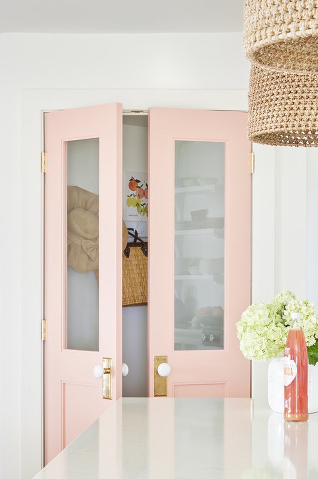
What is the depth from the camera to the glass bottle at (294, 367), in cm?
198.2
